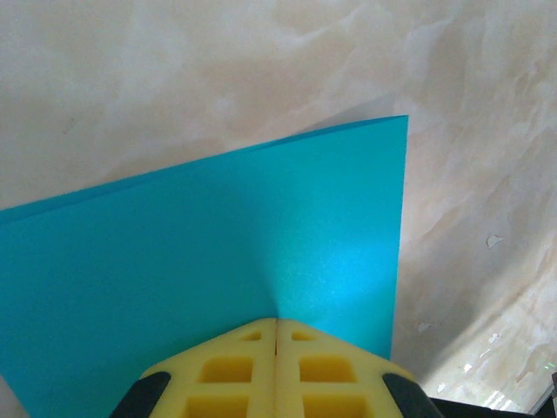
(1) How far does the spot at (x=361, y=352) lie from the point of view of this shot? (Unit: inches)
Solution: 2.9 in.
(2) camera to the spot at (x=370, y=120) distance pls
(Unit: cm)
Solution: 9.0 cm or so.
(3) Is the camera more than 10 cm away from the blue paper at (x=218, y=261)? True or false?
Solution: False
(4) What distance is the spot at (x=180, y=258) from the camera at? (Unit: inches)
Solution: 2.8 in from the camera.
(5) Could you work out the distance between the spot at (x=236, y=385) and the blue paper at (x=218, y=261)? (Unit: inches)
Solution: Roughly 1.0 in in a straight line.
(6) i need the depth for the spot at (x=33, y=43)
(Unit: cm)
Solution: Roughly 5.0 cm.
